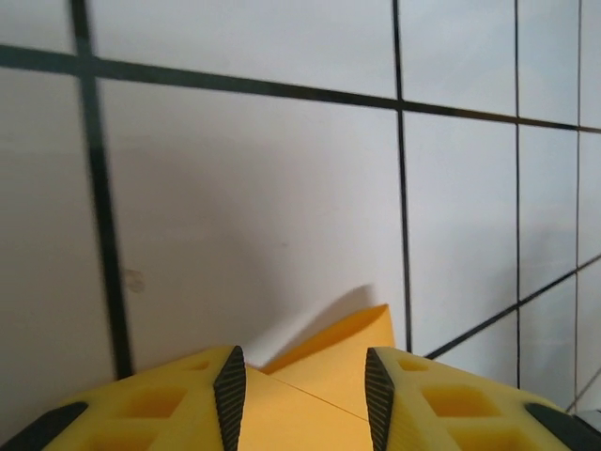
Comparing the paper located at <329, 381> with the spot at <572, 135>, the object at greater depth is the spot at <572, 135>.
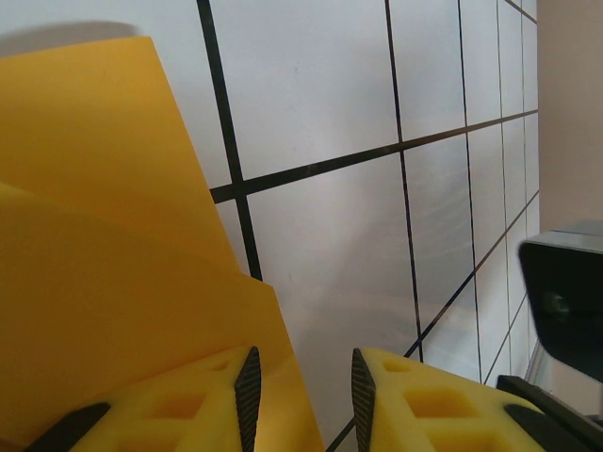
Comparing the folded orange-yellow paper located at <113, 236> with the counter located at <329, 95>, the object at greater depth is the counter.
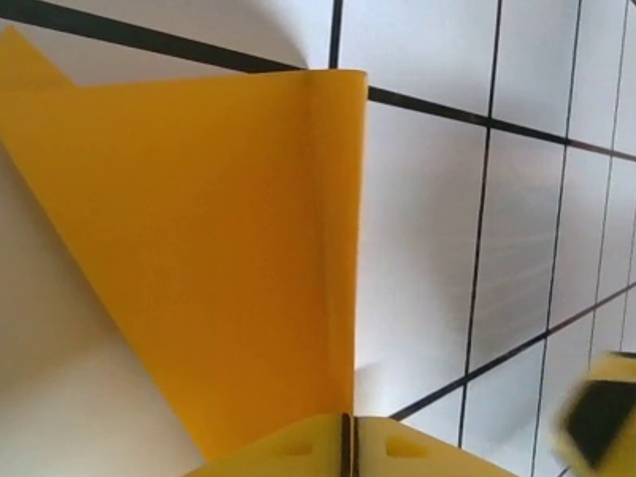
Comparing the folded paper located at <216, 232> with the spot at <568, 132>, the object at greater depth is the spot at <568, 132>.
